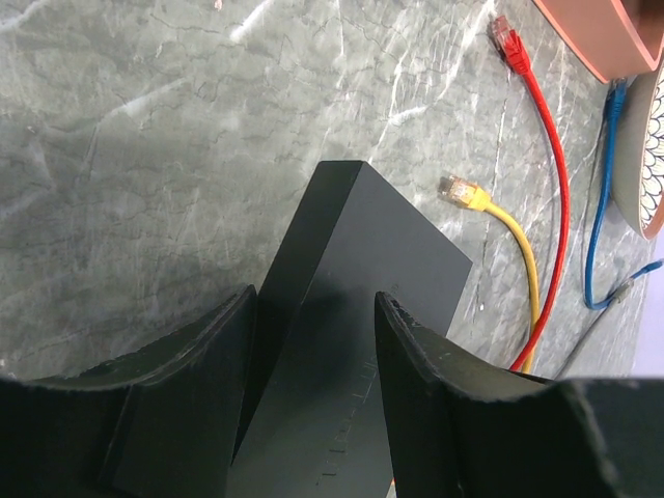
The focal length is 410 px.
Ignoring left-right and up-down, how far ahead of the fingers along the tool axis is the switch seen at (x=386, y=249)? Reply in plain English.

24 mm or so.

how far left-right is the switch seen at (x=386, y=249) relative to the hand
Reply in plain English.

Maybe 28 mm right.

